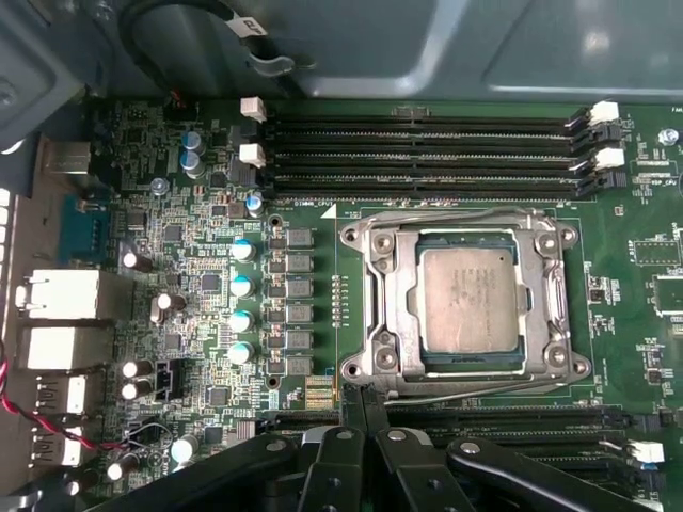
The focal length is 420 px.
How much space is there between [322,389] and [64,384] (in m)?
0.097

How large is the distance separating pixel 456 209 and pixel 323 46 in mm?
86

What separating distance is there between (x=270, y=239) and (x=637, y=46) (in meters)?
0.162

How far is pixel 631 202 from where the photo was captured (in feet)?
0.619

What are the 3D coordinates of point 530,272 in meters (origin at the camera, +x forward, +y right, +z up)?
(0.176, 0.080, -0.004)

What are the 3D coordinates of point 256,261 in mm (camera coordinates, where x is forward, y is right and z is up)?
(179, -35, 1)

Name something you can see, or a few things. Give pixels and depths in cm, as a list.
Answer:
- cpu (472,304): 17.2 cm

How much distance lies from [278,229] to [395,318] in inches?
2.44

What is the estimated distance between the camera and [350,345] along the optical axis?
0.574ft

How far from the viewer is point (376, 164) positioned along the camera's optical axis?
18.5cm

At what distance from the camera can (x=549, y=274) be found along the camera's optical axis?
17.6cm

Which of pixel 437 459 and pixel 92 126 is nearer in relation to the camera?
pixel 437 459

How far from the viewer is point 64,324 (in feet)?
0.483

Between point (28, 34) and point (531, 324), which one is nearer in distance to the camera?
point (28, 34)

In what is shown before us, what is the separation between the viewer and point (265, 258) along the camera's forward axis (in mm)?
180

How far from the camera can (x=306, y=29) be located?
0.155 metres

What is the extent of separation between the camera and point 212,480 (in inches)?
3.41

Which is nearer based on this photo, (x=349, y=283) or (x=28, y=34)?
(x=28, y=34)
